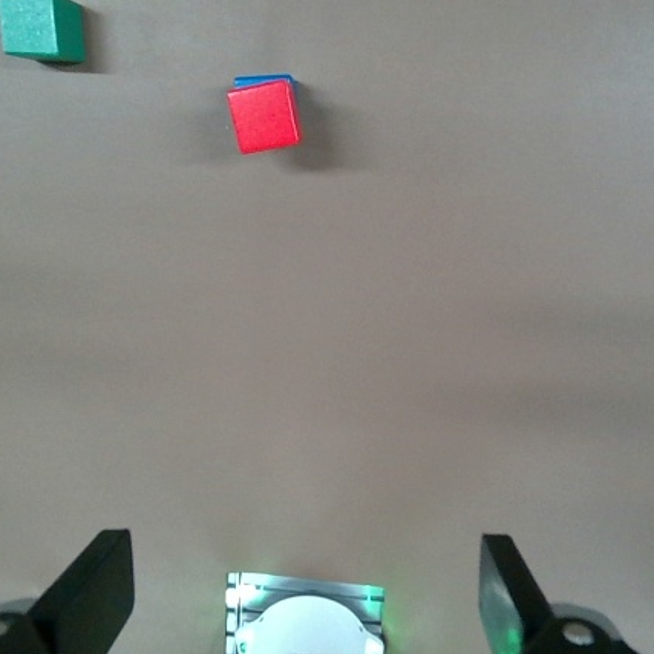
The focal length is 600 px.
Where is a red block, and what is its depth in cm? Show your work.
Location: (264, 109)
Edges: (258, 84), (271, 147)
Size in the image = sqrt((271 - 258)**2 + (147 - 84)**2) = 64 px
Real size ~ 4.9 cm
Depth = focal length * real size / size in the image = 600 * 4.9 / 64 = 45.9 cm
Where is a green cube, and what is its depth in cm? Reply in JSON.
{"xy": [39, 20], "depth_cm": 49.8}
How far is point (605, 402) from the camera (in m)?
0.64
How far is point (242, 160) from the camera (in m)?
0.57
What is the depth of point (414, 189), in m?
0.58
